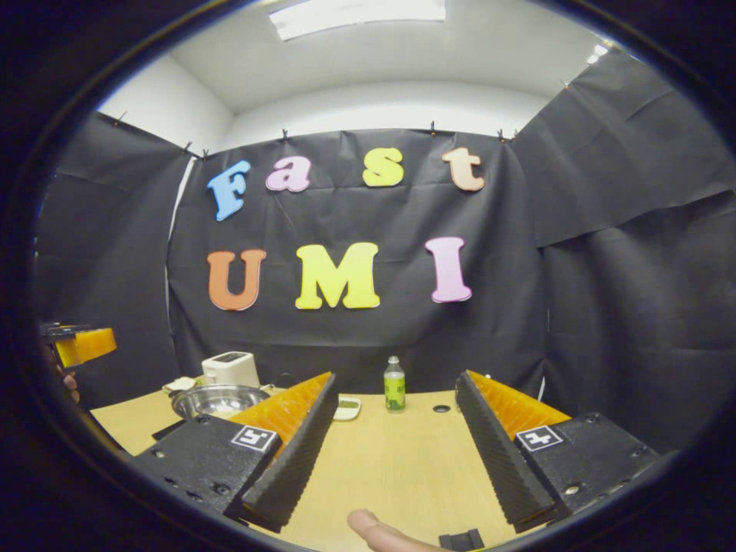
Input: Where along the depth axis is the surface at (441, 183), counting from the camera (centimetres)? Number only.
Output: 99.6
Input: Give a pixel on a green bottle, and its distance along the optical axis in centimetres.
Output: (393, 385), 64.2 cm
Input: How far from the camera would you say the surface at (331, 336) is (centimetres)? Number only.
Output: 96.6
